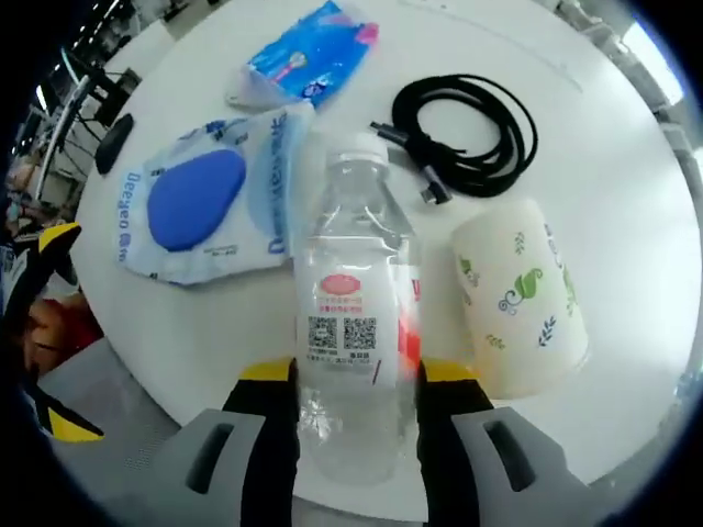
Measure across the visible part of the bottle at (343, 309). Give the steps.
True span ~ 4.5 cm
Edges: (299, 309), (417, 309)
Apparent span = 417 - 299 = 118 px
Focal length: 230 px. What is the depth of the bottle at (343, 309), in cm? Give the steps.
Depth = focal length * true span / apparent span = 230 * 4.5 / 118 = 8.8 cm
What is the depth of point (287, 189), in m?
0.116
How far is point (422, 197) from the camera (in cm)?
12.5
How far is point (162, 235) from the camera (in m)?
0.135
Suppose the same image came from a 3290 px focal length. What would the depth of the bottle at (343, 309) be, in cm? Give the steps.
Depth = focal length * true span / apparent span = 3290 * 4.5 / 118 = 125.5 cm
